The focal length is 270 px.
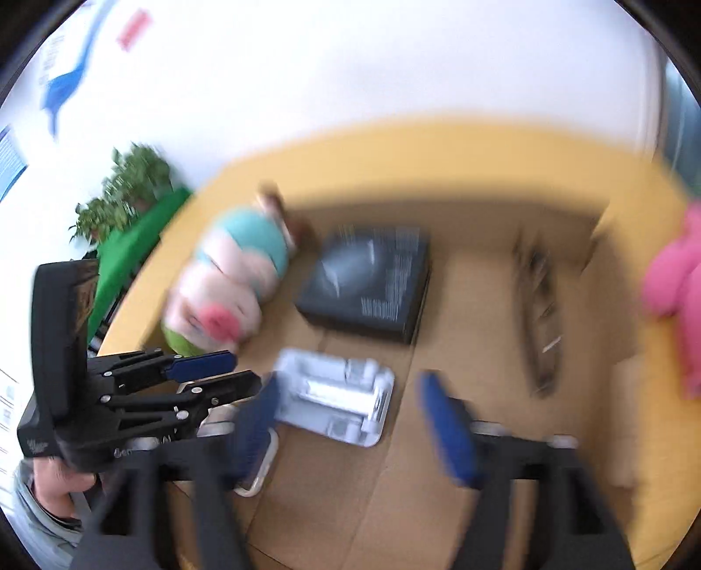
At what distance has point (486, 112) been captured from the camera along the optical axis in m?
0.449

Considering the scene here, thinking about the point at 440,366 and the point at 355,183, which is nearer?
the point at 440,366

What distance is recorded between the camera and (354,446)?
0.191m

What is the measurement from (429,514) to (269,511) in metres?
0.131

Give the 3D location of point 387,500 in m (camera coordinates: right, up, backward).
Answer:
(0.027, -0.142, -0.159)

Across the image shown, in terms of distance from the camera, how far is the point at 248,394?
0.158 meters

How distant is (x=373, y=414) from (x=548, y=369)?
14.6cm

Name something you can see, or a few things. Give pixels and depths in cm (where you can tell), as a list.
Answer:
- grey tray (338, 404): 19.7 cm
- pig (228, 290): 23.3 cm
- green plant (127, 193)

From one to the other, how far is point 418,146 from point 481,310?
38.1 centimetres

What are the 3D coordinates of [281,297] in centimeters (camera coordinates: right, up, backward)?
(-7.9, 1.0, -30.4)

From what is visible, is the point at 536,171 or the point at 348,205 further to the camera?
the point at 536,171

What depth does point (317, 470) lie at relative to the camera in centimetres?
18.7

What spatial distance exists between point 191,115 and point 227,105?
179 mm

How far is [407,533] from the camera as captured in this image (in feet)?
0.455

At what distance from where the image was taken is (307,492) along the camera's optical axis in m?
0.178

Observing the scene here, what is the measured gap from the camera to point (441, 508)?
144 mm

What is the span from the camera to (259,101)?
58.1 centimetres

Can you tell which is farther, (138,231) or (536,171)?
(138,231)
